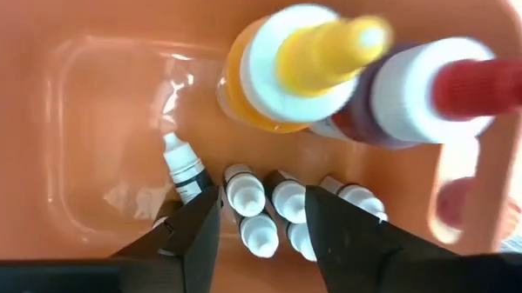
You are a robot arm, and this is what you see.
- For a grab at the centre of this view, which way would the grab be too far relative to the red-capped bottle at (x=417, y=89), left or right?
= left
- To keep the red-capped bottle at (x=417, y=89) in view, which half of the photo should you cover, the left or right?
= left
